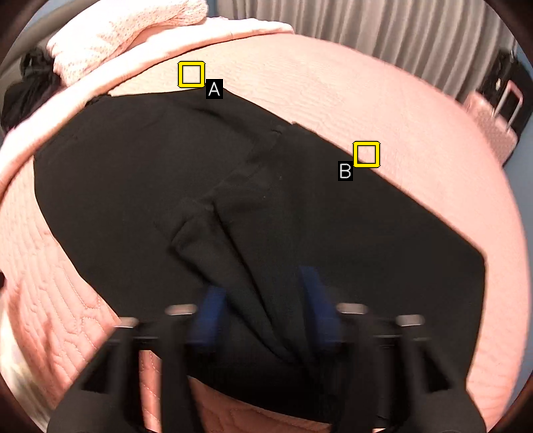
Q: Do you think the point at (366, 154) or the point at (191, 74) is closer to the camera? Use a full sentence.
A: Between the point at (366, 154) and the point at (191, 74), the lens is nearest to the point at (366, 154).
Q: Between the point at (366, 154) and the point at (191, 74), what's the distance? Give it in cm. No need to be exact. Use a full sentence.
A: The distance from the point at (366, 154) to the point at (191, 74) is 32 cm.
